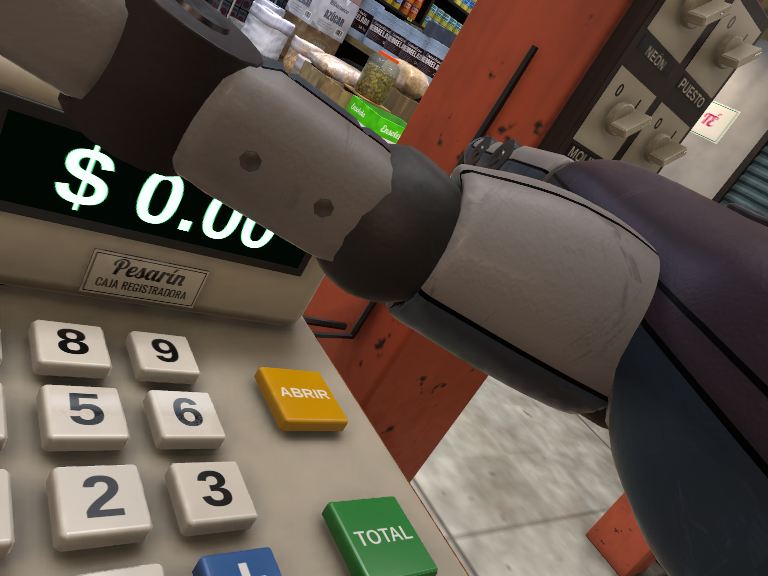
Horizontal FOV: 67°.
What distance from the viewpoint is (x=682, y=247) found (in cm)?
7.0

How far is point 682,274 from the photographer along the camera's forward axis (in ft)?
0.219

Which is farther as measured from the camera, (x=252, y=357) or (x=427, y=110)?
(x=427, y=110)

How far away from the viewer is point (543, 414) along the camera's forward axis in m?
3.158

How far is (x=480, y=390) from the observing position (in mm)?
2997

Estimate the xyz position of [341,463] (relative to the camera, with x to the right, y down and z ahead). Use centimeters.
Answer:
(-2.2, 9.0, 30.0)

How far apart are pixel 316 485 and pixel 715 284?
243mm

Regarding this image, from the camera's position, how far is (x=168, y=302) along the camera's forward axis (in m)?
0.322

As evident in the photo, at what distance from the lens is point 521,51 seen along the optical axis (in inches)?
24.76

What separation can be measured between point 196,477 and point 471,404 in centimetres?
266.9

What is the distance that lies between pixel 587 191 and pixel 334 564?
20.3 centimetres

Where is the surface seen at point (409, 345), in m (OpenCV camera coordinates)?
(0.030, 0.068, 0.694)

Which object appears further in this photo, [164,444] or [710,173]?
[710,173]

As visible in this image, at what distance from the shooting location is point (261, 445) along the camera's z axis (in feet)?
0.920

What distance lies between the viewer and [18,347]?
0.253 metres

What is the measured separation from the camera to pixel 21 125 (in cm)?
23.6

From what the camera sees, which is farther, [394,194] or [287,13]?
[287,13]

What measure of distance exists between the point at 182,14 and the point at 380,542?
0.790 feet

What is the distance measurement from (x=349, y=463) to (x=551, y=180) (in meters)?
0.228

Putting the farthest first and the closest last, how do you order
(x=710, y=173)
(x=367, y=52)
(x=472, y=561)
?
(x=710, y=173)
(x=367, y=52)
(x=472, y=561)

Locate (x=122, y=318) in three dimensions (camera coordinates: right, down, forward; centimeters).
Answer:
(-13.8, 1.6, 30.7)

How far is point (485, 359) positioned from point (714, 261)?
2.8cm

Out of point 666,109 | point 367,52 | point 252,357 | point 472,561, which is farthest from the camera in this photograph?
point 367,52
